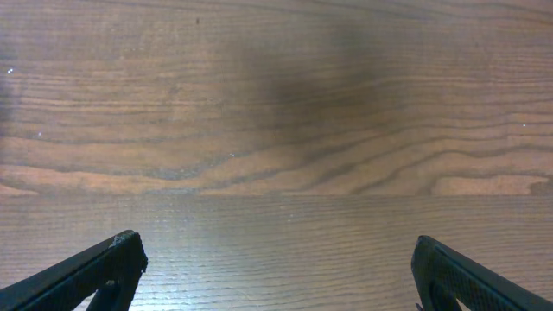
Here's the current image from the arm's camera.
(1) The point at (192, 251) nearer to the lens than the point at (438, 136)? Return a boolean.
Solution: True
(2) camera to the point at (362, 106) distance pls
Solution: Roughly 28.5 cm
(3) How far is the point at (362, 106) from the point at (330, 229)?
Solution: Roughly 12.6 cm
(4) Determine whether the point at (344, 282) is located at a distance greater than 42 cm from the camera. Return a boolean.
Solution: False
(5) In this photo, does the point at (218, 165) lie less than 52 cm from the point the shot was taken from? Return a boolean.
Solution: True
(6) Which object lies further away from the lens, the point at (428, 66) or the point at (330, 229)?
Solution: The point at (428, 66)
